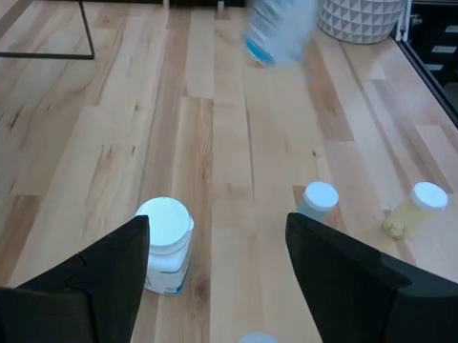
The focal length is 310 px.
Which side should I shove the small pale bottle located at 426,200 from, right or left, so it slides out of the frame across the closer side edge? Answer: Left.
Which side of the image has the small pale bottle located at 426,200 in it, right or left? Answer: Right.
